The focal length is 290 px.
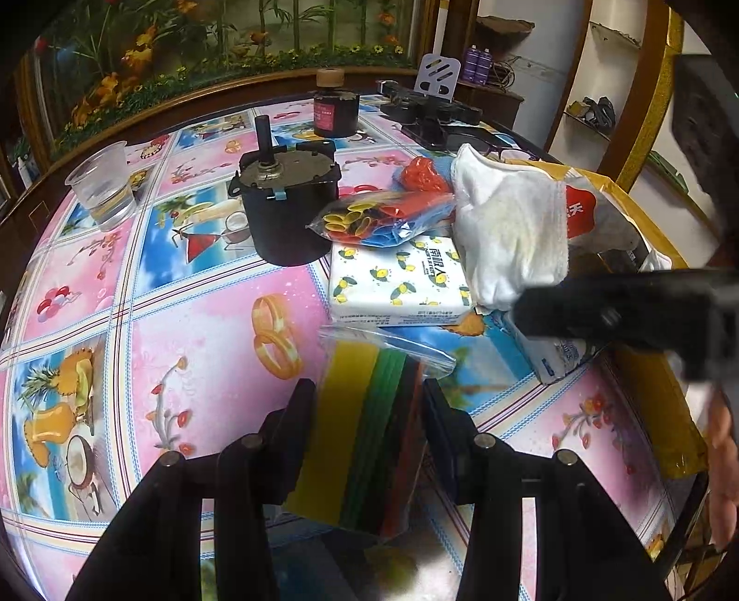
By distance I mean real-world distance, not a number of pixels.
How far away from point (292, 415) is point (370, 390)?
1.37 inches

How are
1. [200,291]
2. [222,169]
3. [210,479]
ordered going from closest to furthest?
[210,479], [200,291], [222,169]

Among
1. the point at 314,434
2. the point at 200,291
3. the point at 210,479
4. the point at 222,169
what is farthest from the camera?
the point at 222,169

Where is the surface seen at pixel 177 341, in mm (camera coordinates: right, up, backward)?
(-112, -23, -139)

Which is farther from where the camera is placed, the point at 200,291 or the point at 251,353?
the point at 200,291

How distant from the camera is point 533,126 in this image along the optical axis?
121.3 cm

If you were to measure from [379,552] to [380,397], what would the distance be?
7.1 centimetres

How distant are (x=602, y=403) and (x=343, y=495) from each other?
16.8 centimetres

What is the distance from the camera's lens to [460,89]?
3.569ft

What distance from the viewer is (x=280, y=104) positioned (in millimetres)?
434

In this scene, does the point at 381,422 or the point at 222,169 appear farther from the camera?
the point at 222,169

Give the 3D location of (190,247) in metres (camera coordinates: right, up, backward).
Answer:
(-0.136, 0.041, -0.185)

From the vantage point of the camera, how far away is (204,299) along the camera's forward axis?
0.517 feet

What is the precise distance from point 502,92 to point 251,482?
1.743 metres

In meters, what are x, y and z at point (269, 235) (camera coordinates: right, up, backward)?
(-0.059, 0.038, -0.159)

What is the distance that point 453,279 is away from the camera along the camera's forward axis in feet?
0.483

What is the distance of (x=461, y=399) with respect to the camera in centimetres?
13.3

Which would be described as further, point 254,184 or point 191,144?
point 191,144

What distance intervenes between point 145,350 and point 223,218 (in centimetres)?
12.4

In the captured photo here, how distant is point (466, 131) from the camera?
1.180 ft

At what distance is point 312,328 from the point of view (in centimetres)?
15.2

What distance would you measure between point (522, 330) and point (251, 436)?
0.098 metres

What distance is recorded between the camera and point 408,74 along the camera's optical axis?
1049 millimetres
